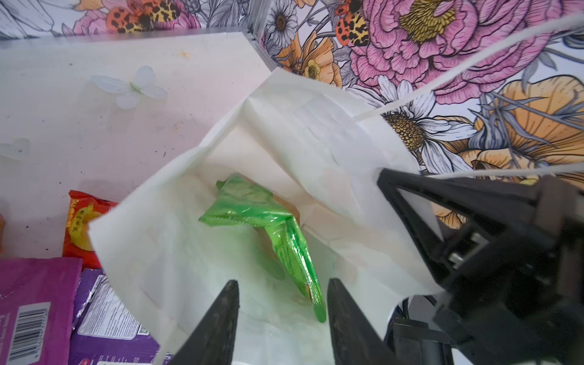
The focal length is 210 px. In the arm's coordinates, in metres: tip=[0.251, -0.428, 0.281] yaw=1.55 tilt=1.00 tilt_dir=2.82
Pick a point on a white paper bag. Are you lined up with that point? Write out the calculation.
White paper bag: at (316, 133)
Where the gripper would land if lowered straight down: (214, 288)
Offset right in the image ≈ 0.039 m
Offset up in the image ≈ 0.113 m
Image right, in the arm's axes = (cos(yaw), sin(yaw)) = (cos(1.55), sin(1.55)) = (0.021, 1.000)
Image up, in the arm's axes = (-sin(yaw), cos(yaw)) = (-1.000, 0.021)
Move = offset right × image right + offset up × image up = 0.039 × (0.021, 1.000) + 0.113 × (-1.000, 0.021) = (-0.112, 0.041) m
Target = tip + move = (0.251, -0.428) + (-0.112, 0.041) = (0.139, -0.387) m
Length of the move = √((-0.112)² + 0.041²) = 0.119 m
Lined up (within 0.02 m)? 0.119 ≥ 0.02, so no
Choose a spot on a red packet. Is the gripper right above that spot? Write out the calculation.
Red packet: at (78, 220)
Where the gripper would land if lowered straight down: (214, 288)
Offset right in the image ≈ -0.187 m
Offset up in the image ≈ 0.077 m
Image right, in the arm's axes = (cos(yaw), sin(yaw)) = (cos(1.55), sin(1.55)) = (0.021, 1.000)
Image up, in the arm's axes = (-sin(yaw), cos(yaw)) = (-1.000, 0.021)
Move = offset right × image right + offset up × image up = -0.187 × (0.021, 1.000) + 0.077 × (-1.000, 0.021) = (-0.081, -0.185) m
Target = tip + move = (0.251, -0.428) + (-0.081, -0.185) = (0.170, -0.613) m
Length of the move = √((-0.081)² + (-0.185)²) = 0.202 m
Lined up (within 0.02 m)? 0.202 ≥ 0.02, so no
